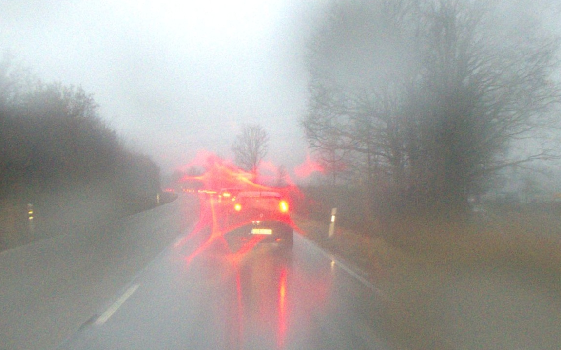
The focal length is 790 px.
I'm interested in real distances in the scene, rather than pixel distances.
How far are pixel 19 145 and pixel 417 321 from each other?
32612mm

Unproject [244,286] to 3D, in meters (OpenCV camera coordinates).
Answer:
(-0.85, 2.55, 18.76)

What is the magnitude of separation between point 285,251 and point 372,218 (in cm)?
2931

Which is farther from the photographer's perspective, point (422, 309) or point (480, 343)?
point (422, 309)

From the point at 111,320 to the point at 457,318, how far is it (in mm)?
4219

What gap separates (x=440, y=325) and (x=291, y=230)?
30.5ft

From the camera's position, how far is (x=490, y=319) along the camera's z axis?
934 cm

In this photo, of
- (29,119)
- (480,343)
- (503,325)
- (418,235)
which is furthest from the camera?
(418,235)

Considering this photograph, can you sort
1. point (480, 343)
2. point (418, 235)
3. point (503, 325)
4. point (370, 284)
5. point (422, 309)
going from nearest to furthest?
point (480, 343), point (503, 325), point (422, 309), point (370, 284), point (418, 235)

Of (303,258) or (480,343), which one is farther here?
(303,258)

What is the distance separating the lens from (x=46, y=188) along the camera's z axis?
4243 centimetres

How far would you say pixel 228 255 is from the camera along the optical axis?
61.8 ft

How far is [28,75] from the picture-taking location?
39548 millimetres

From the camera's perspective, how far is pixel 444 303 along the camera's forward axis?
421 inches

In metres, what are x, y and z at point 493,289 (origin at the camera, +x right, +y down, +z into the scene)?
(3.06, 1.57, 11.38)

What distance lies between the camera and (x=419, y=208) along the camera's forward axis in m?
46.0

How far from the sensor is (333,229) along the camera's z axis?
24.7 metres

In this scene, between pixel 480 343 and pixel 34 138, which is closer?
pixel 480 343

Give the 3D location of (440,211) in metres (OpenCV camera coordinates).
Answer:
(9.37, 2.05, 46.57)

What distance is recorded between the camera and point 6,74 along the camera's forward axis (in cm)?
3937

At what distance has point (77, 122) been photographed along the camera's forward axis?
2003 inches

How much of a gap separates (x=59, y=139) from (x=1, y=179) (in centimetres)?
1096

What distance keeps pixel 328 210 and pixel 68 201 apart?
2471cm
